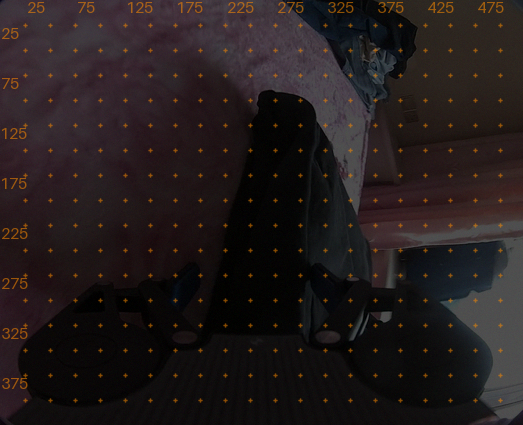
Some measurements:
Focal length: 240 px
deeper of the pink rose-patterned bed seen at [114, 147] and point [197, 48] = point [197, 48]
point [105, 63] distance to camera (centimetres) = 11.4
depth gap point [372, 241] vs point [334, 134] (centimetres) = 54.3
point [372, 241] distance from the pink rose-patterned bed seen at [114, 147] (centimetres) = 98.7
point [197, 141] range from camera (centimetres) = 17.0
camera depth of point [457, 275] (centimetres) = 86.3
